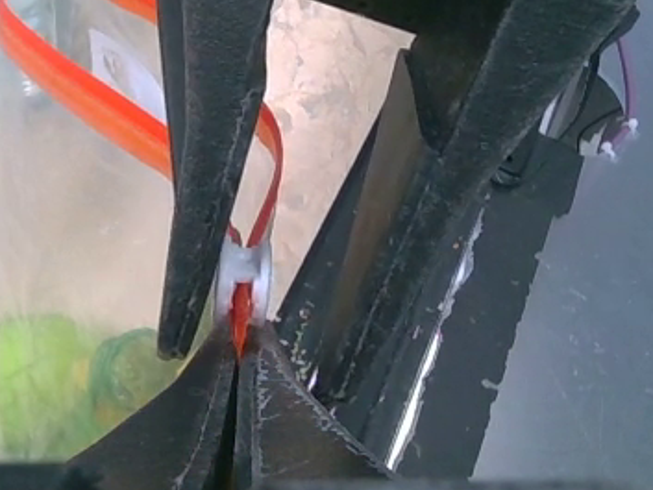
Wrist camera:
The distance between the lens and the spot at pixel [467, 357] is 469 millimeters.
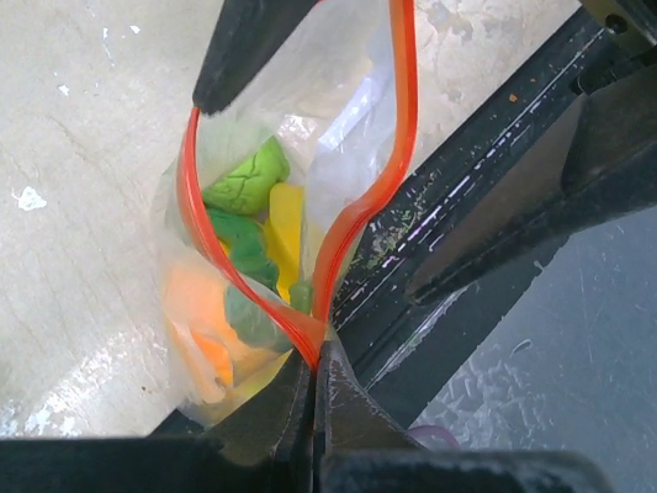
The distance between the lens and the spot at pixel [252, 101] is 393 millimeters.
